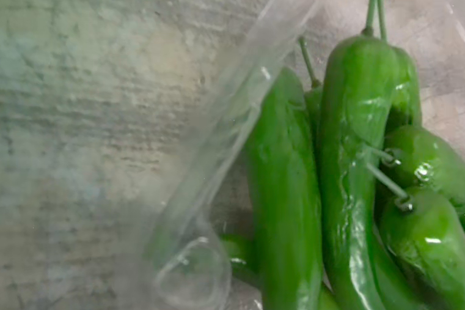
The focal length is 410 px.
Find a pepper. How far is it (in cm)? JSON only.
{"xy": [278, 149], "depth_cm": 11.3}
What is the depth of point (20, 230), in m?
0.10
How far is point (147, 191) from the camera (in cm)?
12.1
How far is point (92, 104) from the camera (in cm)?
11.3
